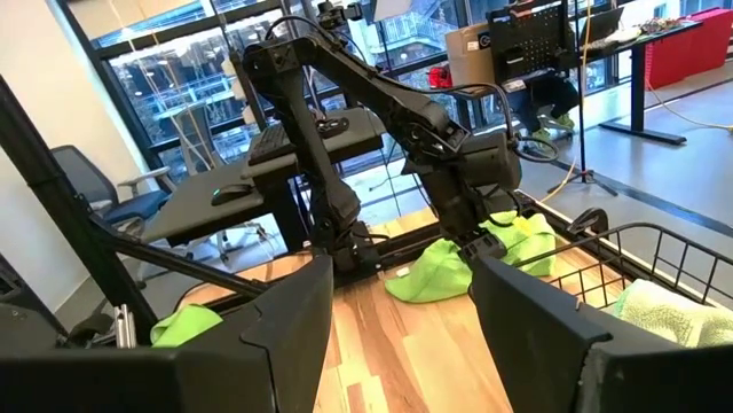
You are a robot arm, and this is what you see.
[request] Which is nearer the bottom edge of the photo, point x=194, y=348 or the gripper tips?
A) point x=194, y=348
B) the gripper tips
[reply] A
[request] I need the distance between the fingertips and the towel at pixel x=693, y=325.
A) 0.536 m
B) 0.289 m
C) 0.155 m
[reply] B
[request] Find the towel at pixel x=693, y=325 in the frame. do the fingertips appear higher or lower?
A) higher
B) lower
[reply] A
